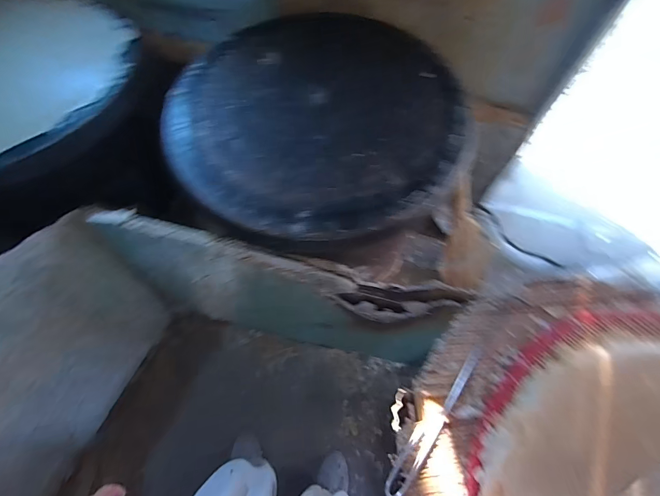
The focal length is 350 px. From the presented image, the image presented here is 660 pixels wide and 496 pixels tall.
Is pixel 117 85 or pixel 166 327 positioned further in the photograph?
pixel 166 327

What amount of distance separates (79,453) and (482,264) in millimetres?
1417

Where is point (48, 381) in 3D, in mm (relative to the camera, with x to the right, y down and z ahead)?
(-679, 321, 838)

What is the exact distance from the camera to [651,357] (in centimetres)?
53.1

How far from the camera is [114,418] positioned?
108.5cm

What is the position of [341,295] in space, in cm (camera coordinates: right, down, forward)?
(2.6, 10.5, 77.3)

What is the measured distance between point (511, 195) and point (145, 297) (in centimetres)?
134.2

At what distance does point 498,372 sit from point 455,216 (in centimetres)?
72.9

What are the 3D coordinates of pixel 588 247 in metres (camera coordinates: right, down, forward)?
(0.944, -0.005, 1.273)

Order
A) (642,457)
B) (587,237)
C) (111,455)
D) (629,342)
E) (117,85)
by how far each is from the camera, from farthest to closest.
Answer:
1. (587,237)
2. (111,455)
3. (117,85)
4. (629,342)
5. (642,457)

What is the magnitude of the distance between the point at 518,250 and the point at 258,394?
1107 millimetres

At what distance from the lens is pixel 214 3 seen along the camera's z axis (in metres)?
0.992

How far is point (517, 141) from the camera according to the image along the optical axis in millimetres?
1081

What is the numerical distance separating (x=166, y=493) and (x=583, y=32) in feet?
5.343

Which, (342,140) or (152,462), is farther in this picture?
(152,462)

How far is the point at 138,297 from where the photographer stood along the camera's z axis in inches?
40.44

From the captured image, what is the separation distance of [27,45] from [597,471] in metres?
1.437

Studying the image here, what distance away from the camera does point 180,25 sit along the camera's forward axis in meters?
1.039

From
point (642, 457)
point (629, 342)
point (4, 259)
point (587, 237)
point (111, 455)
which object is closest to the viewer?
point (642, 457)

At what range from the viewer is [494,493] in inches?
18.31

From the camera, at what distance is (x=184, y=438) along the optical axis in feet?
3.581

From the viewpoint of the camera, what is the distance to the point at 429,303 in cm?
72.2
